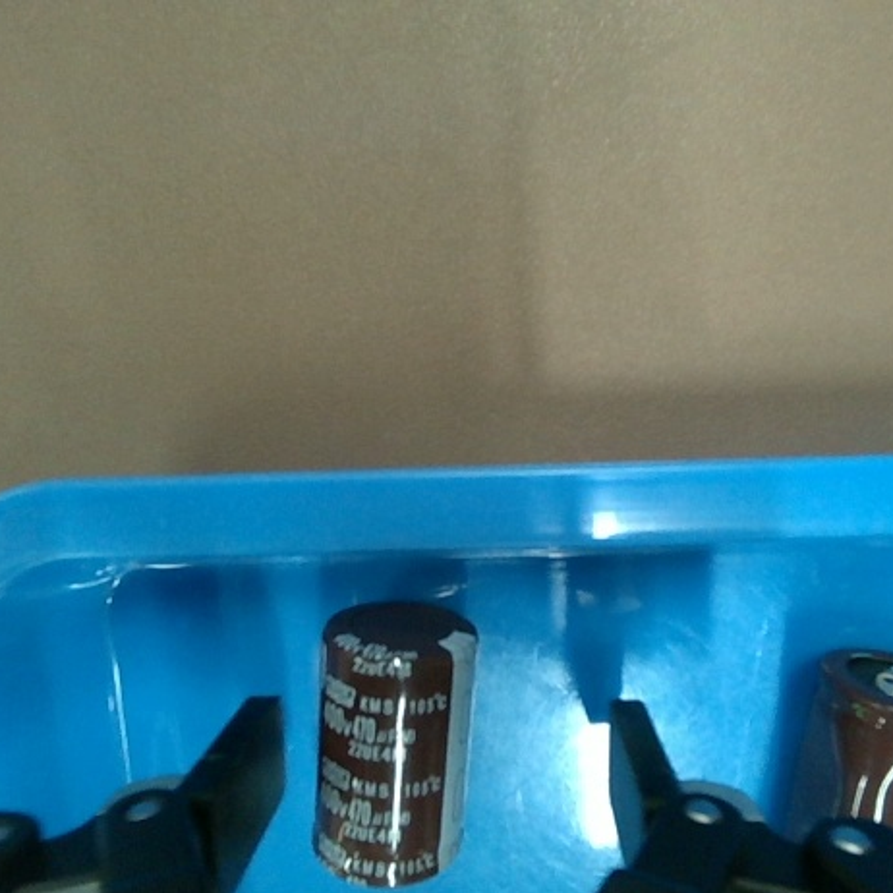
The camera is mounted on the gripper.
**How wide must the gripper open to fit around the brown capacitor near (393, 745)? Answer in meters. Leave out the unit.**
0.027

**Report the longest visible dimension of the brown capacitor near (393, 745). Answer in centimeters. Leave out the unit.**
5.2

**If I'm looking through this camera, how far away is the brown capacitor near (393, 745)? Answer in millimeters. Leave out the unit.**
131

